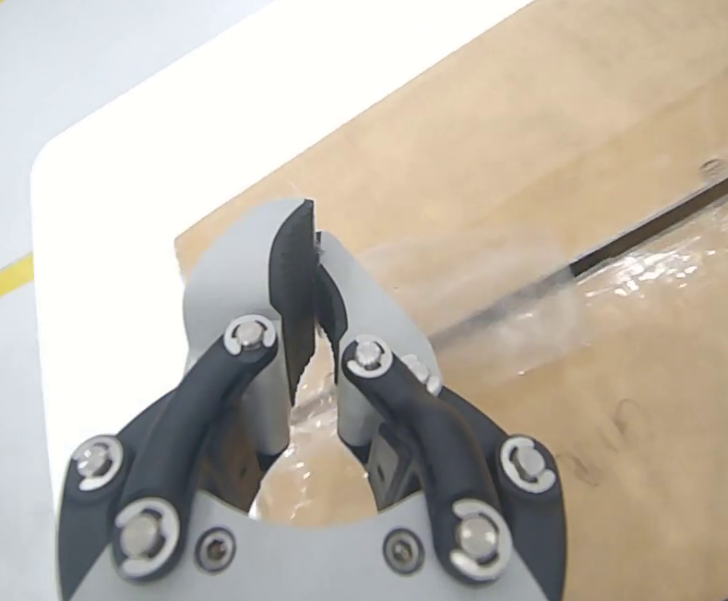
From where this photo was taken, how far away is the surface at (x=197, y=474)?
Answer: Approximately 0.074 m
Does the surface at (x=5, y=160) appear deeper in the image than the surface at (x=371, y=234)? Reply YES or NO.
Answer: YES
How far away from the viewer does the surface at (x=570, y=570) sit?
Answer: Approximately 0.178 m
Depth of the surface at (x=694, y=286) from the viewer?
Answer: Approximately 0.176 m
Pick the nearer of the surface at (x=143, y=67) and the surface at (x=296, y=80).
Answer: The surface at (x=296, y=80)
